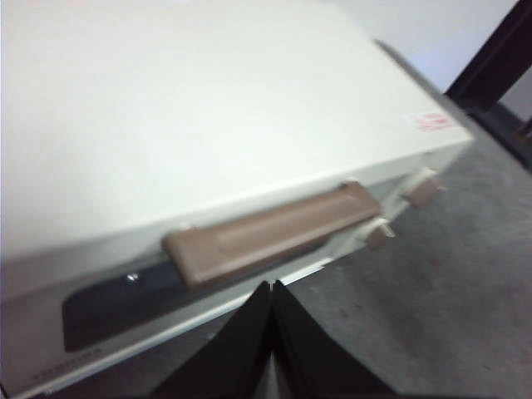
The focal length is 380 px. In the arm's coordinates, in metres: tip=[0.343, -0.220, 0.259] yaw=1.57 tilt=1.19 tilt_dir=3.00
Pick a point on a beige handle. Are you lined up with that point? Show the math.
Beige handle: at (208, 253)
Spot straight below the gripper: (250, 330)
Error right in the picture ~ -0.019 m
Error up in the picture ~ 0.038 m
Picture right, in the arm's axes = (cos(yaw), sin(yaw)) = (cos(1.57), sin(1.57)) = (0.001, 1.000)
Picture up, in the arm's axes = (-sin(yaw), cos(yaw)) = (-1.000, 0.001)
Move = error right * picture right + error up * picture up = -0.019 * (0.001, 1.000) + 0.038 * (-1.000, 0.001) = (-0.038, -0.019) m
Target = tip + move = (0.343, -0.220) + (-0.038, -0.019) = (0.305, -0.239) m
Distance to move = sqrt((-0.038)**2 + (-0.019)**2) = 0.042 m
Lined up (within 0.02 m)? 0.042 >= 0.02, so no
